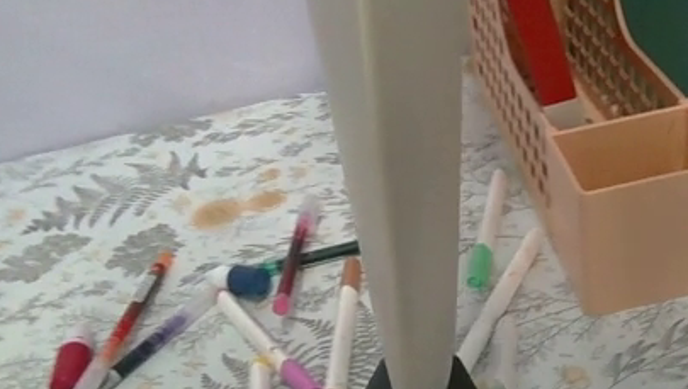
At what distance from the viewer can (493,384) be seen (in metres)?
0.382

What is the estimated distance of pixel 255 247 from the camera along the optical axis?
0.543m

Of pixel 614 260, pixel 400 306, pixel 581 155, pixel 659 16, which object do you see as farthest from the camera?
pixel 659 16

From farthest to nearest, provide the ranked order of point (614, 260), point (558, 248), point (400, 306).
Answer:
point (558, 248)
point (614, 260)
point (400, 306)

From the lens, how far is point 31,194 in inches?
27.27

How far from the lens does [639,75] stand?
1.561ft

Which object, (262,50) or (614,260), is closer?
(614,260)

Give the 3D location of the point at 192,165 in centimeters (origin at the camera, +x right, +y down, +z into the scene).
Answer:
(-12.9, -2.3, 66.6)

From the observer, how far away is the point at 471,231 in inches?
19.62

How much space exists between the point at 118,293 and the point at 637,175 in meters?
0.363

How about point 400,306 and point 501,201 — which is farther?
point 501,201

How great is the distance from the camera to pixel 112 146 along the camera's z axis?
0.735 metres

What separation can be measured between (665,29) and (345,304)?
287 mm

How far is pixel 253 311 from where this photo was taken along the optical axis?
0.483 m

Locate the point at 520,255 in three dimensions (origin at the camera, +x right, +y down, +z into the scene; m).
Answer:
(0.112, 0.039, 0.449)

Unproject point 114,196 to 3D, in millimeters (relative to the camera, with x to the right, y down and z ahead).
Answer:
(-192, 3, 655)

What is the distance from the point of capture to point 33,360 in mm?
496

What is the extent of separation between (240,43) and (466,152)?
261 mm

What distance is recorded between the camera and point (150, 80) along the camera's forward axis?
2.406 ft

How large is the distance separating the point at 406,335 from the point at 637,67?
441mm

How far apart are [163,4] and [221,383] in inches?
15.39

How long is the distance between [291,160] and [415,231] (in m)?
0.550

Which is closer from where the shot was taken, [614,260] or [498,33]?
[614,260]
